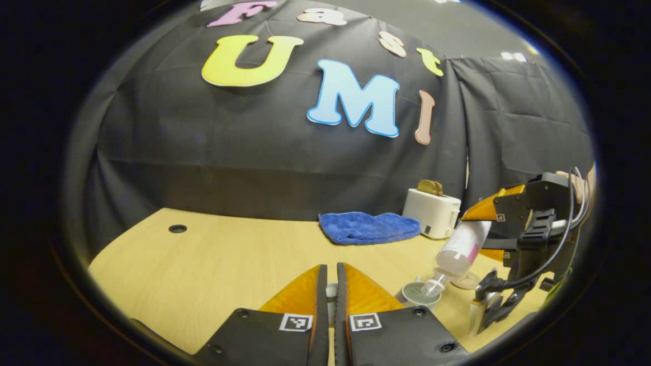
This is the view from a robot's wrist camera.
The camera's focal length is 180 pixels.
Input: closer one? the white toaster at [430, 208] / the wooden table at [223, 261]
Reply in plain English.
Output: The white toaster at [430, 208] and the wooden table at [223, 261] differ in depth, and the closer of them is the wooden table.
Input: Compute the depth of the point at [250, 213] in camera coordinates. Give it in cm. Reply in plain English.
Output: The point at [250, 213] appears at a camera distance of 56.0 centimetres.
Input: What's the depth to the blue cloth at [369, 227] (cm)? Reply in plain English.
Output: The range from the camera to the blue cloth at [369, 227] is 55.7 centimetres.
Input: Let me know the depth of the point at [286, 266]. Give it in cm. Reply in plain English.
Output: Along the camera's viewing axis, the point at [286, 266] is 32.8 centimetres out.
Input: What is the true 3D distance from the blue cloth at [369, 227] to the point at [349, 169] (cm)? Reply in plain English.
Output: The 3D distance between the blue cloth at [369, 227] and the point at [349, 169] comes to 24.2 centimetres.
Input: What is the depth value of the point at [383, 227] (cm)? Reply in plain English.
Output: The range from the camera to the point at [383, 227] is 55.7 centimetres.
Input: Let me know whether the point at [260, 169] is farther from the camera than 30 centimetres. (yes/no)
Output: Yes
